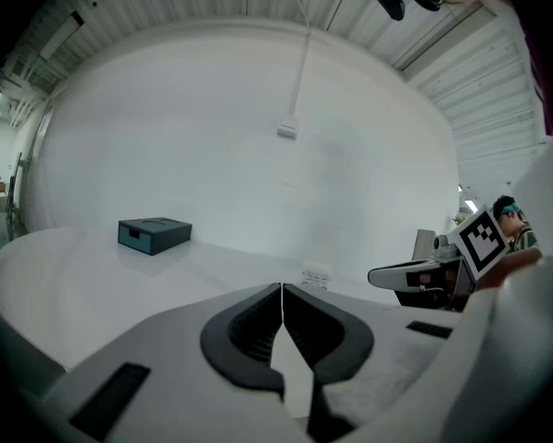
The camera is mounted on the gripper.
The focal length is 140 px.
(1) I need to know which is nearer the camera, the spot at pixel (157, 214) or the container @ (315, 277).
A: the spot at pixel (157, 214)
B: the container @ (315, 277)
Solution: B
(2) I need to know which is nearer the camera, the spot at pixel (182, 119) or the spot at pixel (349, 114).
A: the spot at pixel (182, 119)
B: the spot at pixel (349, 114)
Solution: A
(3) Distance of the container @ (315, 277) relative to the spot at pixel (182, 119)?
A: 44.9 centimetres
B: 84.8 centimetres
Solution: B
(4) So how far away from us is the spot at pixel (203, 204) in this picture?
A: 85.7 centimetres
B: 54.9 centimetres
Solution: B
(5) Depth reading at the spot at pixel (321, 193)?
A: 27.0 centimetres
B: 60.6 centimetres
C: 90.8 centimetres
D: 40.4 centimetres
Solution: B
